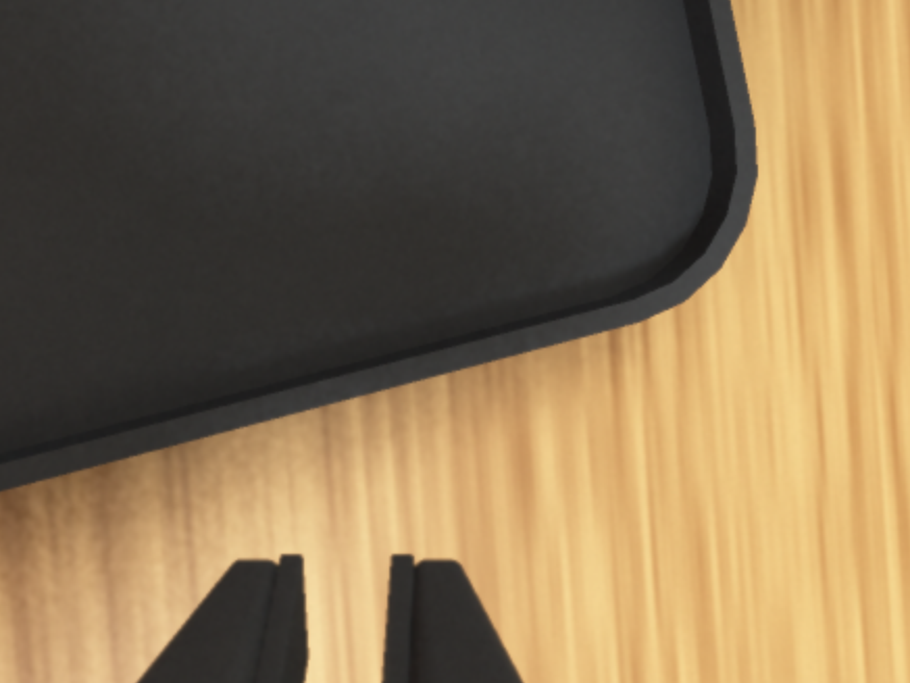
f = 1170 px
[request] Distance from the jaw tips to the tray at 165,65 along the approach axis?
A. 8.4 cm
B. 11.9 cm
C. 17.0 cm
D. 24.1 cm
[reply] A
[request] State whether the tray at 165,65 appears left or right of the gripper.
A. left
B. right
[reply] A
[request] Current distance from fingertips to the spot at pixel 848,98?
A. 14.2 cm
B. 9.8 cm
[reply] A
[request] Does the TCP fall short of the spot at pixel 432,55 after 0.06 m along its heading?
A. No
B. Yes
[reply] B
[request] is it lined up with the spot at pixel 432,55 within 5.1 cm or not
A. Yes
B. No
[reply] A
